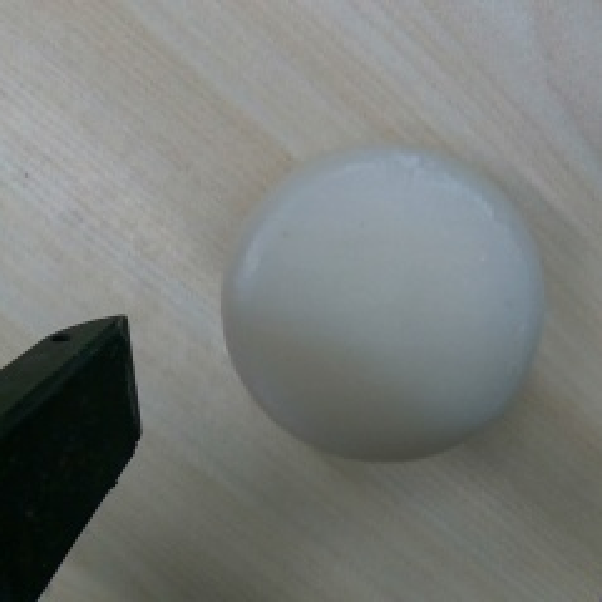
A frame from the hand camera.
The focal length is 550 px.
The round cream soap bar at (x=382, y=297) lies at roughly 10 cm from the camera.
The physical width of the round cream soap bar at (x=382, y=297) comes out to 6 cm.
